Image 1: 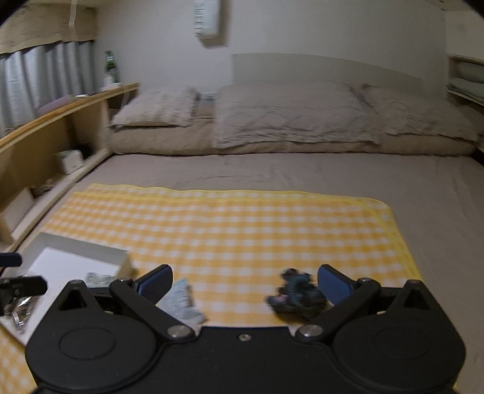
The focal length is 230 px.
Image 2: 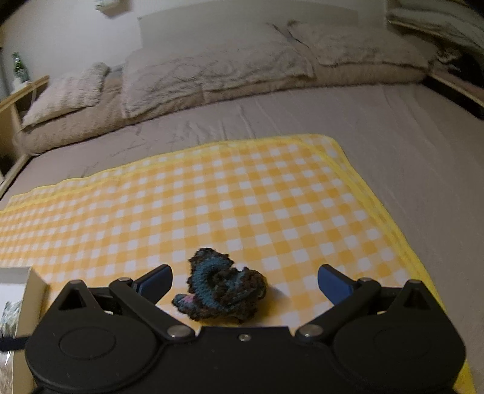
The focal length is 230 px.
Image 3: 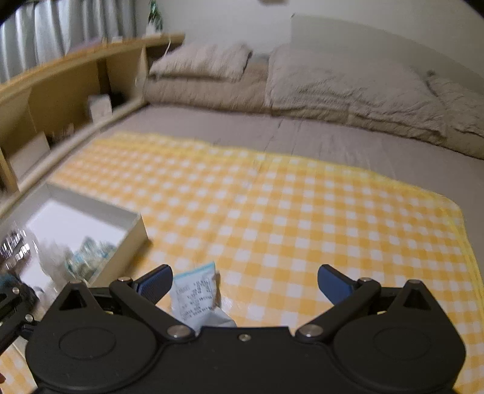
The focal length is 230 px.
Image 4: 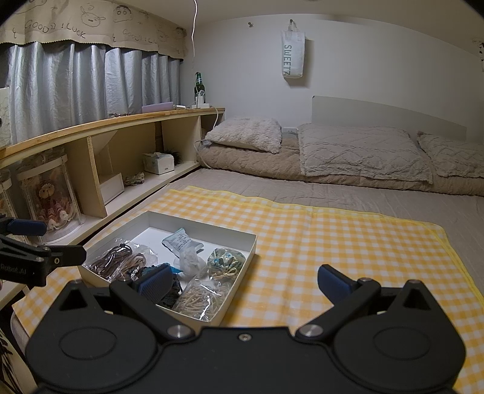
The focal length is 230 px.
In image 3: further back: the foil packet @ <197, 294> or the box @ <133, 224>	box
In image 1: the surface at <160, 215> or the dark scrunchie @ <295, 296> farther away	surface at <160, 215>
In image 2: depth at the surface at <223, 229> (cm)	32.3
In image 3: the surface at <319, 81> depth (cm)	65.8
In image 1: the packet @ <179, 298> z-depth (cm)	34.1
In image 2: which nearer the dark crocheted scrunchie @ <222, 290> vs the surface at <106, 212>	dark crocheted scrunchie @ <222, 290>
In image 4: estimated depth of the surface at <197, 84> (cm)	129.0
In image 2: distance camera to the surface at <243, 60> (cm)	67.6
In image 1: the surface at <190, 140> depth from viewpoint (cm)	86.9
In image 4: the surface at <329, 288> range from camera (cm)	10.9
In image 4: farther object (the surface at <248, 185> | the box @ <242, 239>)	surface at <248, 185>
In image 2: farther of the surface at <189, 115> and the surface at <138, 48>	surface at <138, 48>
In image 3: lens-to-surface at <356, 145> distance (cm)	56.4
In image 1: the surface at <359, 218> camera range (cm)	51.5
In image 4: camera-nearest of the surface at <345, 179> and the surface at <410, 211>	surface at <410, 211>
